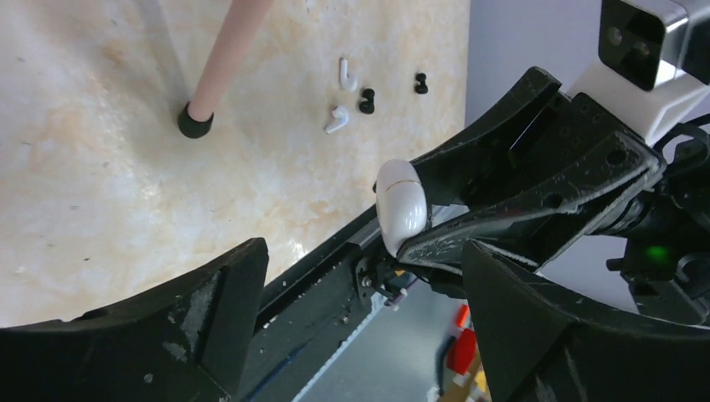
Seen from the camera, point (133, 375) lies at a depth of 6.3 cm.
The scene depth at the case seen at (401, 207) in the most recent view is 18.1 cm.
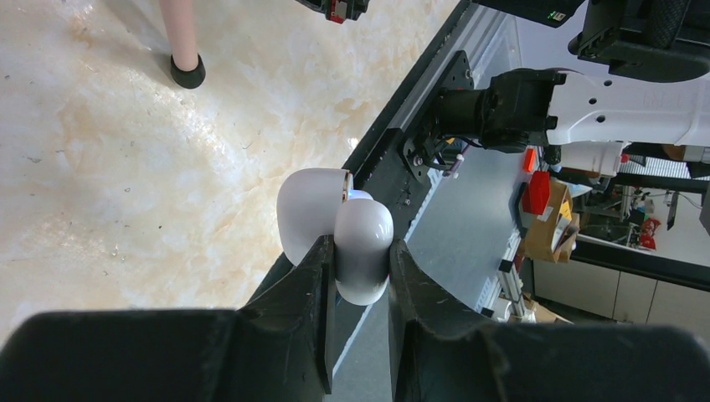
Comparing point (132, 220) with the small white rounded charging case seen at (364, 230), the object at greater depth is point (132, 220).
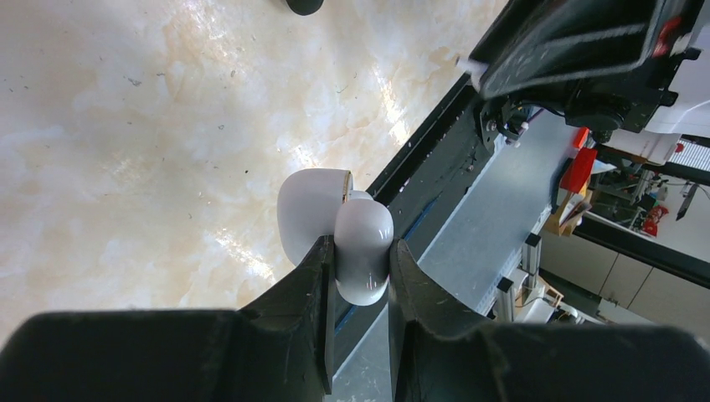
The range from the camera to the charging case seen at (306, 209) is 14.2 cm.
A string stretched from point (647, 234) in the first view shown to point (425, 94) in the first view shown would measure 30.7 cm.
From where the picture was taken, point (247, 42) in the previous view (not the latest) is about 26.7 cm away.
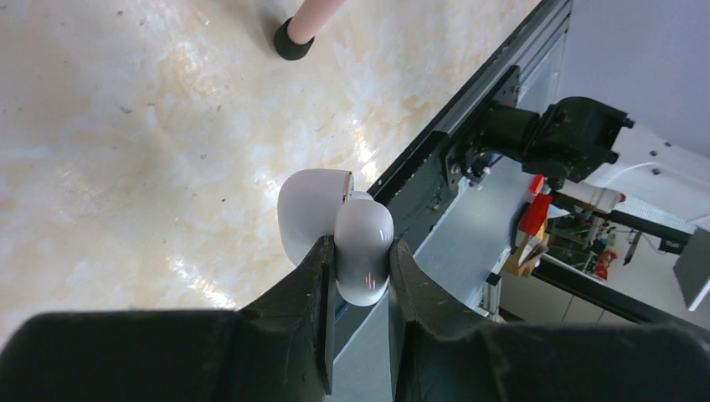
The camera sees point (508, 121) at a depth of 44.3 cm.
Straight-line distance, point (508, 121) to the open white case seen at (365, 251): 38.1 cm.
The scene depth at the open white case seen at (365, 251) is 12.8 cm.
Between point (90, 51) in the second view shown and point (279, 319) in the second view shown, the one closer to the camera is point (279, 319) in the second view shown.
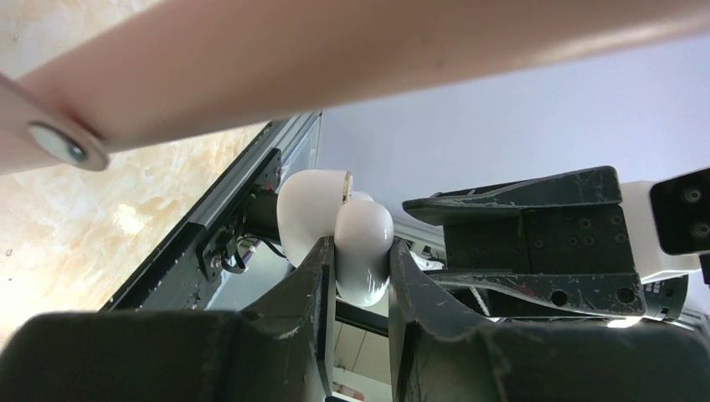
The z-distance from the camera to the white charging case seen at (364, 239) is 12.8 cm.
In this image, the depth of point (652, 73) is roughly 52.0 cm.
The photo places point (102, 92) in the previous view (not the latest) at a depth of 15.7 cm.
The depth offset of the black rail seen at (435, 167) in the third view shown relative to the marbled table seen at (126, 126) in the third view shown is 22.3 cm.
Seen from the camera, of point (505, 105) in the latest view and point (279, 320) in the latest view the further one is point (505, 105) in the latest view.
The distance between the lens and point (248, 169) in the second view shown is 28.6 cm.
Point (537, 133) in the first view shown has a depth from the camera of 22.1 cm.
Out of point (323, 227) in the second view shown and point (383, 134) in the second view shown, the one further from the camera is point (383, 134) in the second view shown.
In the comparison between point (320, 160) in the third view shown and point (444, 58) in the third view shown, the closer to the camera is point (320, 160) in the third view shown.
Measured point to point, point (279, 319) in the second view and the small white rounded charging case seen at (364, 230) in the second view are 6.1 cm apart.
